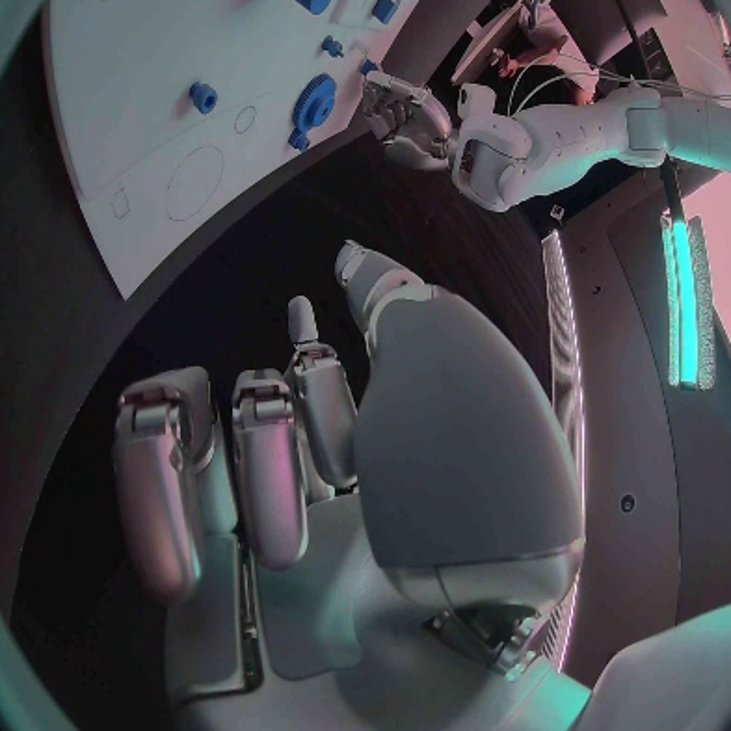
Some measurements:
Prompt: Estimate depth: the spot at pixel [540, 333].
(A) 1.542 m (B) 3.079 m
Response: (A)

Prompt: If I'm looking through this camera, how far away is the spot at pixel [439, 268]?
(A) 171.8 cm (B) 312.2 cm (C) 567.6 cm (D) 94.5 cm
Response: (D)

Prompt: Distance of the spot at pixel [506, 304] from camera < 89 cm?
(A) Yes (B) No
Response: (B)

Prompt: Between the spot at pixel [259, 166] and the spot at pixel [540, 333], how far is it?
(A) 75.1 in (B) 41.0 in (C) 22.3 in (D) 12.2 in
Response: (A)

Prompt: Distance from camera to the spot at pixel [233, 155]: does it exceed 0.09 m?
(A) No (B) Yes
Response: (B)

